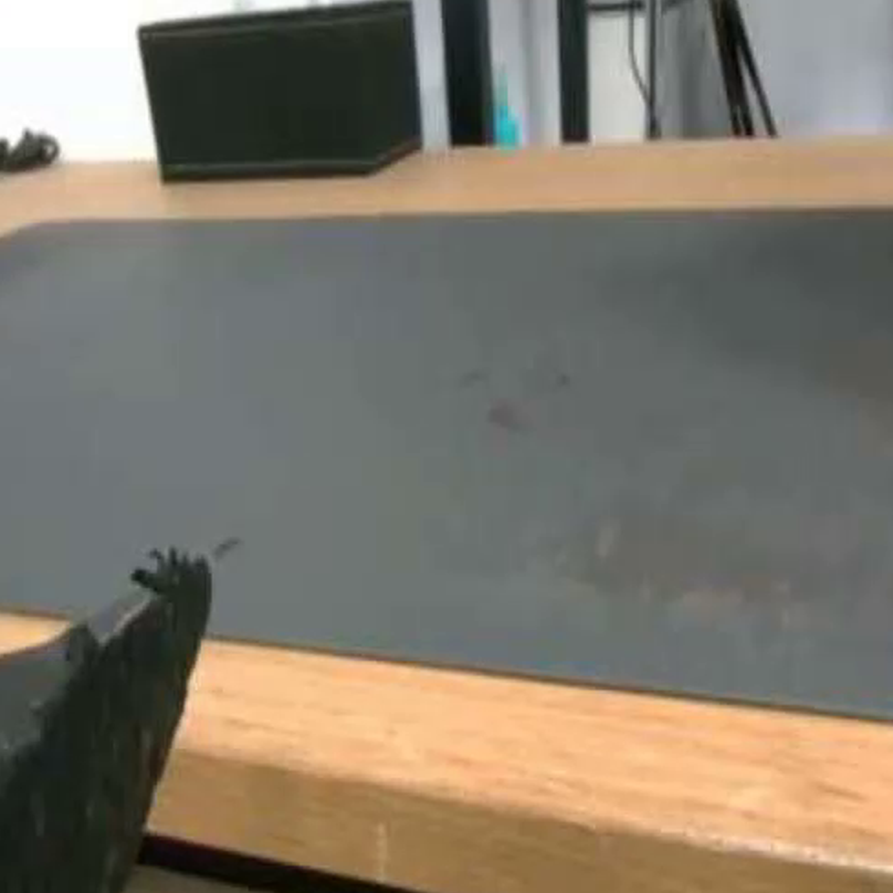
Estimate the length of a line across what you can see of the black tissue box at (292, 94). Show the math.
Physical size ≈ 22.3 cm
Endpoints: (151, 108), (416, 83)
Apparent size = √((416 - 151)² + (108 - 83)²) = 266 px
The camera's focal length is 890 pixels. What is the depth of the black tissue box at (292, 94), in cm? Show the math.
Depth = focal length × physical size / apparent size = 890 × 22.3 / 266 = 74.6 cm
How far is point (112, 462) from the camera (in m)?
0.324
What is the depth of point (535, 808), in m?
0.185
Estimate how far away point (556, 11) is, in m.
1.439
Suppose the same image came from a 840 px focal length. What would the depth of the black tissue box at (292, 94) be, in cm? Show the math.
Depth = focal length × physical size / apparent size = 840 × 22.3 / 266 = 70.4 cm
